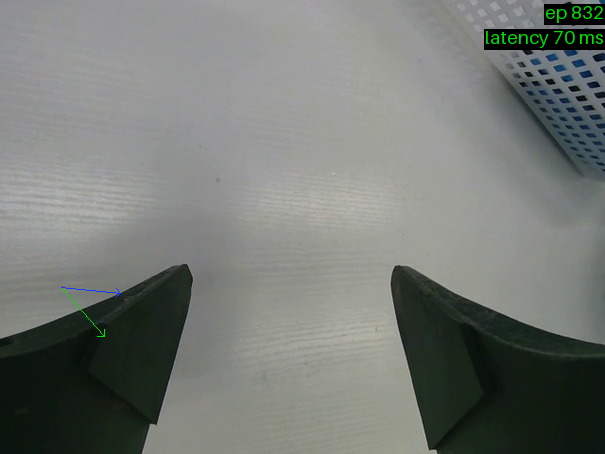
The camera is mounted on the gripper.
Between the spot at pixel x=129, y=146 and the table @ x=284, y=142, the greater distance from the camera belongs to the table @ x=284, y=142.
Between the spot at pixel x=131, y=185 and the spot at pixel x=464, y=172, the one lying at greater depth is the spot at pixel x=464, y=172.
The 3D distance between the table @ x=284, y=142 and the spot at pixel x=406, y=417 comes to 230mm.
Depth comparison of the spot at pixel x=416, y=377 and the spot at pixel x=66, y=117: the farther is the spot at pixel x=66, y=117.
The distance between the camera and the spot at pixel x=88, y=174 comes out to 203mm.
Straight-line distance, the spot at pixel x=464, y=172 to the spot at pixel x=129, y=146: 253mm.
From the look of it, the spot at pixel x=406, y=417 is 289mm from the camera.
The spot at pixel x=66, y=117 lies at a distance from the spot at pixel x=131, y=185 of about 48mm.
